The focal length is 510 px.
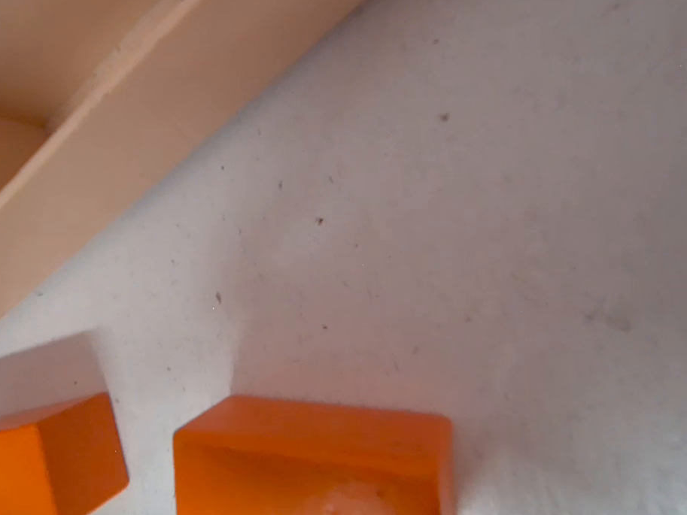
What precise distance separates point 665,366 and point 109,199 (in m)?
0.14

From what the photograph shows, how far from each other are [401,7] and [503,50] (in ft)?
0.09

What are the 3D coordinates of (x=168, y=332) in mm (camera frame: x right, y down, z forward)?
(-55, 21, 148)

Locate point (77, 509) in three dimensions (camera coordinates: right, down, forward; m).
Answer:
(-0.077, 0.068, 0.134)

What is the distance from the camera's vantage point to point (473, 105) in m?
0.12

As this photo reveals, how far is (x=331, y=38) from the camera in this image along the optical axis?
13.1cm

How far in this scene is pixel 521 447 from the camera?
12.3 cm

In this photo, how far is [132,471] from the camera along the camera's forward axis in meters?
0.15

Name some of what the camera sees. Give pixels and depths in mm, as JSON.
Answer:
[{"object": "loose orange wooden block", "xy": [312, 508], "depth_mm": 106}]

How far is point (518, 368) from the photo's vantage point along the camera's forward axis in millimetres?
123

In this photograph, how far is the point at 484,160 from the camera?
12.3 cm

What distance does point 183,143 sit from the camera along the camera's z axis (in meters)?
0.13

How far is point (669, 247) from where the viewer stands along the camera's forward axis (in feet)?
0.38

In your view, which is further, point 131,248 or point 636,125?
point 131,248

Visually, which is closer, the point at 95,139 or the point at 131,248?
the point at 95,139

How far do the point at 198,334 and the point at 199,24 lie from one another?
8.3 centimetres

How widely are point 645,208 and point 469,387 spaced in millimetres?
51

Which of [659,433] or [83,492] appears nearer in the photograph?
[659,433]
